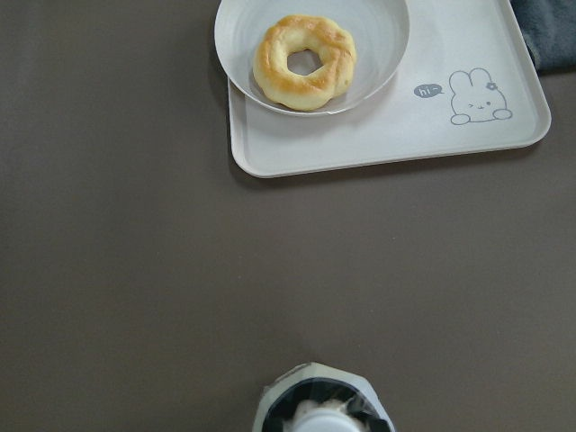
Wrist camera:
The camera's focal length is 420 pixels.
Please report the distance between the lens and the point at (227, 263). I need it in cm.
Answer: around 38.1 centimetres
What's the range from the camera to the point at (146, 42) (cm)?
Answer: around 47.2 centimetres
Please report the distance between the lens and the point at (301, 99). I need it in cm.
Answer: around 40.1 centimetres
Find the distance between the point at (252, 23) and the camera. I need it in cm.
Answer: around 45.3 centimetres
From where this photo was taken, how far away is the point at (338, 73) (cm)?
Answer: around 40.1 centimetres
How far away does the point at (529, 300) sit from the point where this was shot (cm)?
Answer: around 35.2 centimetres
Could you estimate how far the point at (328, 138) is from the camera (cm)?
Answer: around 41.3 centimetres
